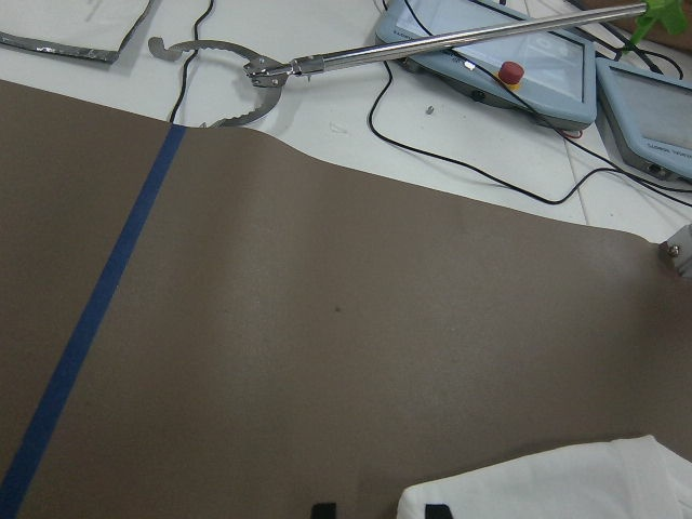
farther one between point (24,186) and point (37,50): point (37,50)
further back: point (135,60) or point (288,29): point (288,29)
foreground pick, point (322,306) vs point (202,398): point (202,398)
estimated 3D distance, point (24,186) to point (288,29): 43.9 centimetres
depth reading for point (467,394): 26.9 centimetres
